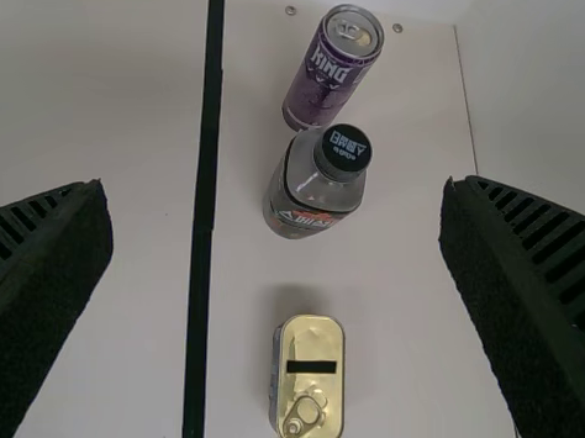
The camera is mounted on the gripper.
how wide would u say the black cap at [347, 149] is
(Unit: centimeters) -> 3.8
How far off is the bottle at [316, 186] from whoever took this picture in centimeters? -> 36.6
